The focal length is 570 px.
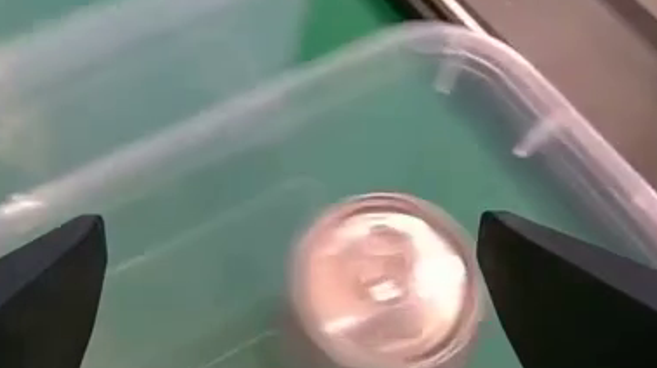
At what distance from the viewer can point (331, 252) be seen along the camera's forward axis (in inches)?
7.40

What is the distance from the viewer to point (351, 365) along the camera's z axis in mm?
174

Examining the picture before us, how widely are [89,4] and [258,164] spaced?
176 millimetres

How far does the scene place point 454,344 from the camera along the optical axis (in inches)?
6.98

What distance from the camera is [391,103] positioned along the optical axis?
1.188ft

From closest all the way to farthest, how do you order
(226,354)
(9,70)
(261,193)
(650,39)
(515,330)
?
(515,330), (9,70), (226,354), (261,193), (650,39)

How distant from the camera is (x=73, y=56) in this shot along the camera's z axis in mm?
184

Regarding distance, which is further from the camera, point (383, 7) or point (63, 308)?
point (383, 7)

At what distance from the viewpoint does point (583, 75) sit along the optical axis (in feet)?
4.418

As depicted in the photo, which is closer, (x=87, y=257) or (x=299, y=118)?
(x=87, y=257)

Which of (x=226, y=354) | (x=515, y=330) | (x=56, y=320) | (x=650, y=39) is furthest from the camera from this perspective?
(x=650, y=39)

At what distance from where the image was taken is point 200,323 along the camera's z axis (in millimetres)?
289

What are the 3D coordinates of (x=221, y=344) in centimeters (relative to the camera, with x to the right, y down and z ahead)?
(-5.5, 8.1, 28.6)

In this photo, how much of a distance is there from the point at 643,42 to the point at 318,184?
1.343 m

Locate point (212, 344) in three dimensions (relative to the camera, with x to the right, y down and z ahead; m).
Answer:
(-0.059, 0.081, 0.286)

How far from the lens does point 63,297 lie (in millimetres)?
83

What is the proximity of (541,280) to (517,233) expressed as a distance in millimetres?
10

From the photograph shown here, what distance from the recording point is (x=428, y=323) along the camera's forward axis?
0.177 metres

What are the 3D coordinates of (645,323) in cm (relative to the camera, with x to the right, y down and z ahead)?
(4.0, 1.8, 7.9)

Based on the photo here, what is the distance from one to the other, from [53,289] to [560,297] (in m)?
0.078

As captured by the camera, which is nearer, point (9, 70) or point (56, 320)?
point (56, 320)

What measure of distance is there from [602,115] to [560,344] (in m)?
1.341

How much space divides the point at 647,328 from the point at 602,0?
1578mm
